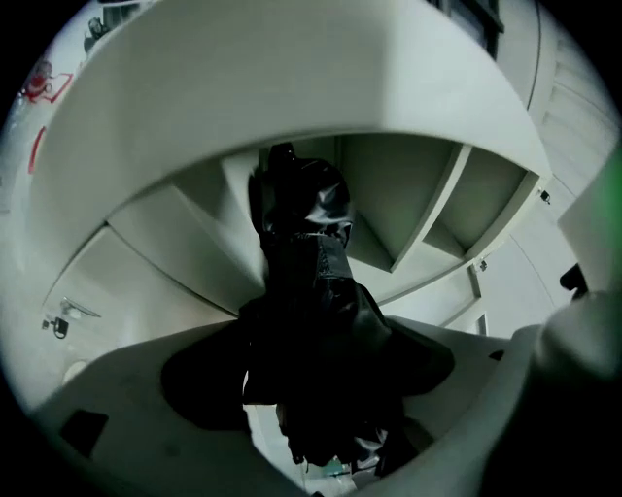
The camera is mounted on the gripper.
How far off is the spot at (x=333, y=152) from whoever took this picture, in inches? 15 inches
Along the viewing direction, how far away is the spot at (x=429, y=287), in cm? 25 centimeters
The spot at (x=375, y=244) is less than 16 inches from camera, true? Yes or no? yes
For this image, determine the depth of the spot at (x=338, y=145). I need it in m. 0.34 meters
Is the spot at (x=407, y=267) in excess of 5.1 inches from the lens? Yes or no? yes
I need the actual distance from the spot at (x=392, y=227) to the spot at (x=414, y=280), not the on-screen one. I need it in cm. 12 centimeters
